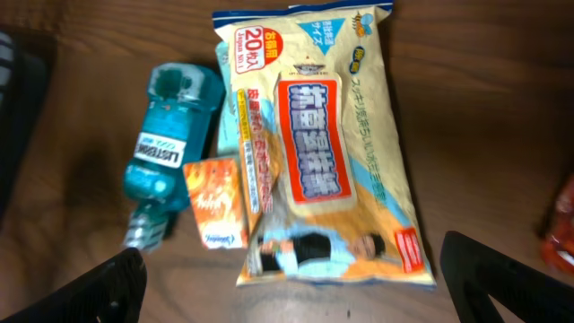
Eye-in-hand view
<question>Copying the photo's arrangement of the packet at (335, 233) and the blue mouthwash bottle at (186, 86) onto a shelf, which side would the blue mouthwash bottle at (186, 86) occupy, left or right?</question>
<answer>left</answer>
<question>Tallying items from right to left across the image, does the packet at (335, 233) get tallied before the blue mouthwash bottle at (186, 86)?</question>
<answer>yes</answer>
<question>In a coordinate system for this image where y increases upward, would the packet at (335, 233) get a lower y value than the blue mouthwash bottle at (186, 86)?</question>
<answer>yes</answer>
